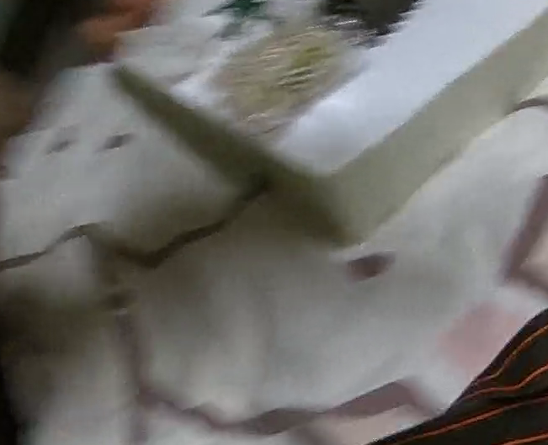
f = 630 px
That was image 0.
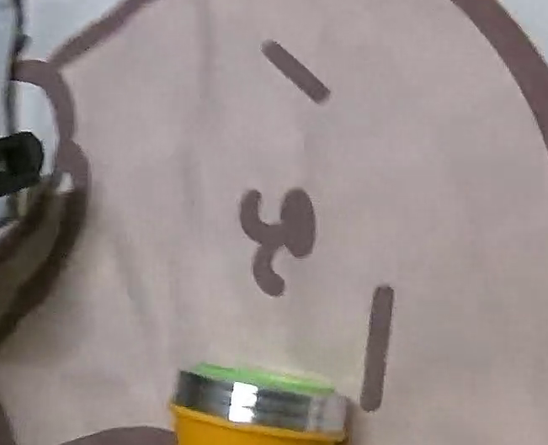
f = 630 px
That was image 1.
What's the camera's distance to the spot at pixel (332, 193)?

19.9 centimetres

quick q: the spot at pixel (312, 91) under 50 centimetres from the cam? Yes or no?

yes

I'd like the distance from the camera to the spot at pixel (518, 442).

15.9 centimetres

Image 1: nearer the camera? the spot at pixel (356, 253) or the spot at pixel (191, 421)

the spot at pixel (191, 421)

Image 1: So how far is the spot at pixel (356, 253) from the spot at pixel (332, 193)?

2.1 centimetres

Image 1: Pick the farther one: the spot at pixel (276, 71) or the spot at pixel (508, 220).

the spot at pixel (276, 71)

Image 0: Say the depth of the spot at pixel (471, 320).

25.5 centimetres

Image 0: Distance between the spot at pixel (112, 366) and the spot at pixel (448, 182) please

20.1 centimetres

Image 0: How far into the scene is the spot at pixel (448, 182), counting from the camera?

31.6 centimetres

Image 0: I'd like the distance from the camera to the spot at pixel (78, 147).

49.6 centimetres

